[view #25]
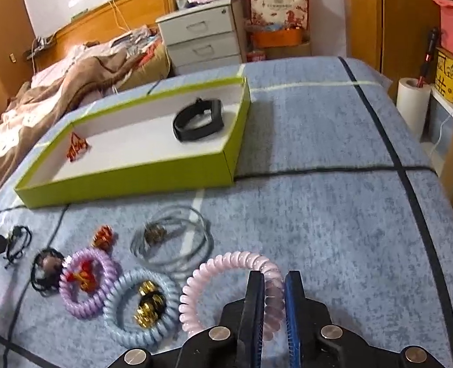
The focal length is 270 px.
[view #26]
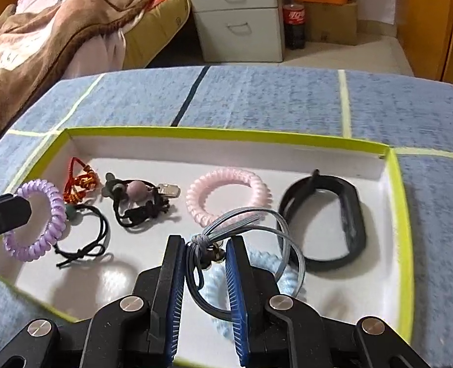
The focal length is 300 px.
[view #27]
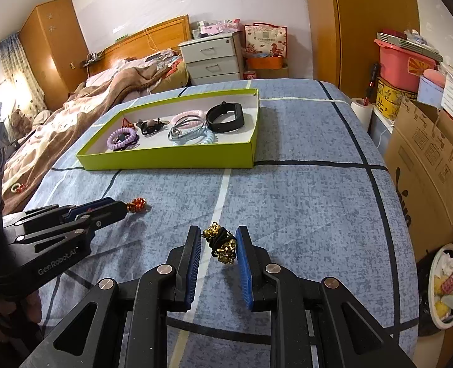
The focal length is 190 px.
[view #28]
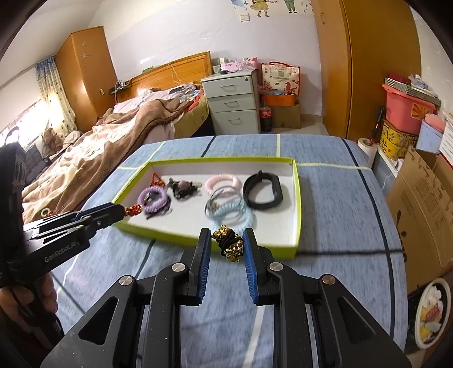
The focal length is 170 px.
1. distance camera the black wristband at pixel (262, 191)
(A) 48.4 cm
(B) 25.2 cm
B
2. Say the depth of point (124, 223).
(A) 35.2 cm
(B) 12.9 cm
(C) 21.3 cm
C
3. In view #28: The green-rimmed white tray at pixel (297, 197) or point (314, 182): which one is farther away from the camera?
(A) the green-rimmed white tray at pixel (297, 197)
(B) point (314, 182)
B
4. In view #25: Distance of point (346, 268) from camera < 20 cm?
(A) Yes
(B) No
A
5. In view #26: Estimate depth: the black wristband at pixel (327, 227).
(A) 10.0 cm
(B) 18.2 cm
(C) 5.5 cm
B
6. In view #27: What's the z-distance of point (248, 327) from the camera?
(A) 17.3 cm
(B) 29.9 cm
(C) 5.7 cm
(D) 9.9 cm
D
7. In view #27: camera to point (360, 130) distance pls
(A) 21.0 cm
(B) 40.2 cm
A
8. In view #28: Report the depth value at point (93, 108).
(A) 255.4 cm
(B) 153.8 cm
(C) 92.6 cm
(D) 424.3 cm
B
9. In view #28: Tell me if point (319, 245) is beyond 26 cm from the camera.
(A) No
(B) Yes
A
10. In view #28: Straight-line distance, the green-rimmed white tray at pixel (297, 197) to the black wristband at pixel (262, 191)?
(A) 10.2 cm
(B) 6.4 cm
B
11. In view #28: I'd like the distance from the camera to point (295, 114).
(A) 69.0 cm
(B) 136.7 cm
B
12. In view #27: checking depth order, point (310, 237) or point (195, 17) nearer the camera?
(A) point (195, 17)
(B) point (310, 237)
B
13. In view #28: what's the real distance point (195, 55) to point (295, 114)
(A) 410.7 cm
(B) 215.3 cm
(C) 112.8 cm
C
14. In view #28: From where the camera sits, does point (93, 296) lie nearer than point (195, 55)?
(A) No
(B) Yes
B
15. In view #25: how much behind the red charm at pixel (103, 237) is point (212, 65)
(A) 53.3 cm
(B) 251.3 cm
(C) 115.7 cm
C
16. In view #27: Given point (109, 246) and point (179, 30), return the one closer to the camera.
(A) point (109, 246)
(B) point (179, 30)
A
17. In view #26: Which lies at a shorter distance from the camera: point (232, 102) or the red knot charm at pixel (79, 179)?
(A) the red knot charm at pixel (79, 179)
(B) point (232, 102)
A
